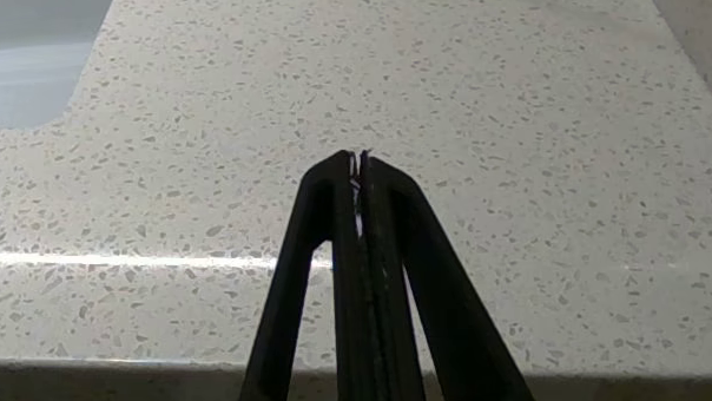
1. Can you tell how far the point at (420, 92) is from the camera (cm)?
35.0 centimeters.
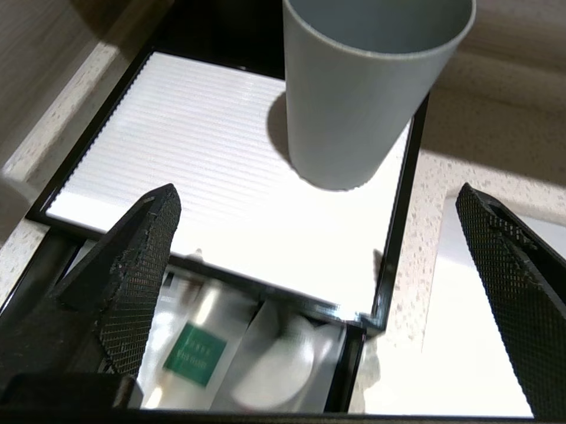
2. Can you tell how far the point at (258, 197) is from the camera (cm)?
23.1 centimeters.
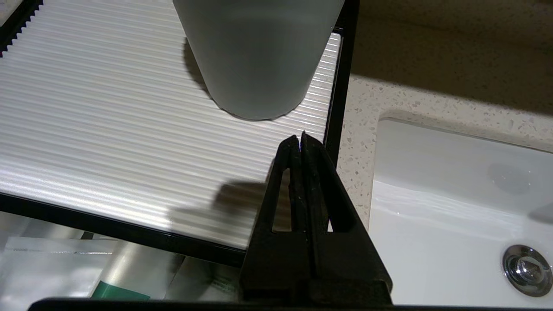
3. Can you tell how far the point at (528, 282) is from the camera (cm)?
33.1 centimeters.
